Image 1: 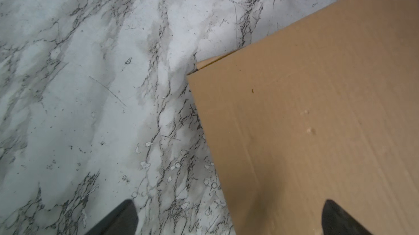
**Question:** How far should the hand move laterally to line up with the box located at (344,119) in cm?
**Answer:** 7.6 cm to the right

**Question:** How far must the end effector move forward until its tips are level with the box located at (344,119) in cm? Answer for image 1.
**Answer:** ~4.1 cm

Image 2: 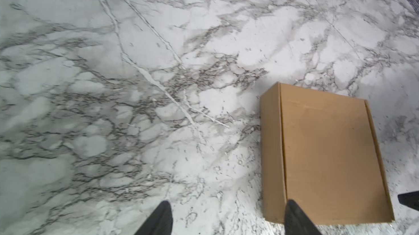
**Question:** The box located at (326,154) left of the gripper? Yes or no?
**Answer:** no

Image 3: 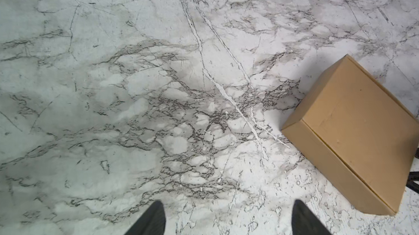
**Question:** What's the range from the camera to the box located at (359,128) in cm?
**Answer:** ~24.5 cm

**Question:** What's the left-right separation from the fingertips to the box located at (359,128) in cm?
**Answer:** 17.3 cm to the right

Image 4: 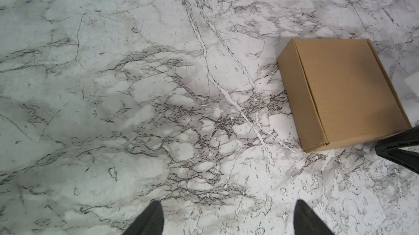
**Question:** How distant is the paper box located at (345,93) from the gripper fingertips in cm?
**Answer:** ~24.1 cm

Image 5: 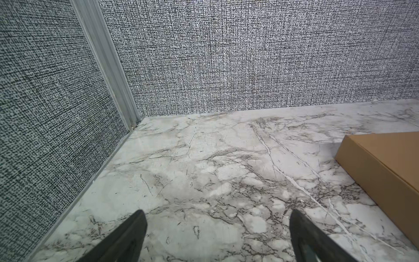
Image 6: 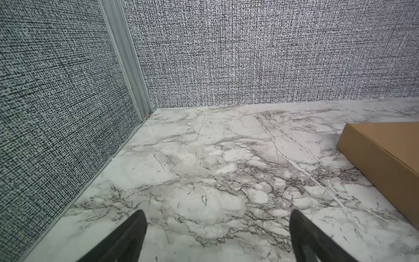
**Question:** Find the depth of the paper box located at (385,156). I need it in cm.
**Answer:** ~20.0 cm

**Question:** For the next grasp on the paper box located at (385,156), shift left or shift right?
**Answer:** right

